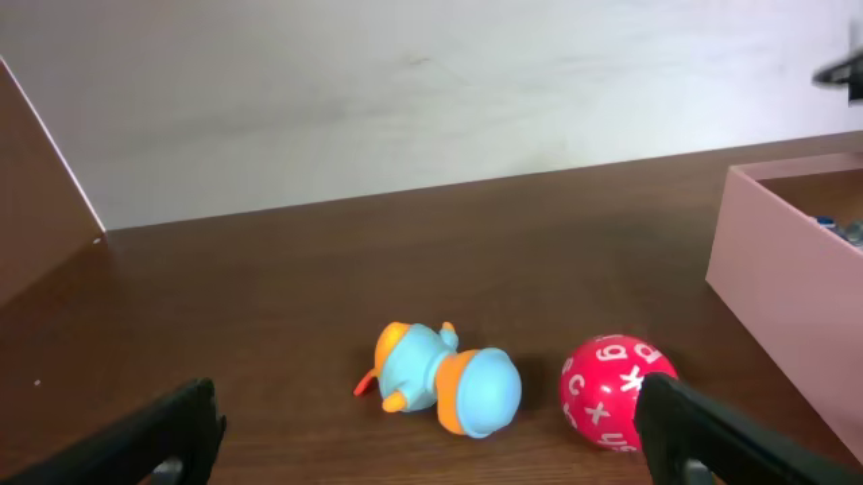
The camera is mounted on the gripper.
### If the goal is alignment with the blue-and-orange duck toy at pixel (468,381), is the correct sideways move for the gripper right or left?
right

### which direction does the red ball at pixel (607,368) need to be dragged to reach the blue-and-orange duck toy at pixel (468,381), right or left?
left

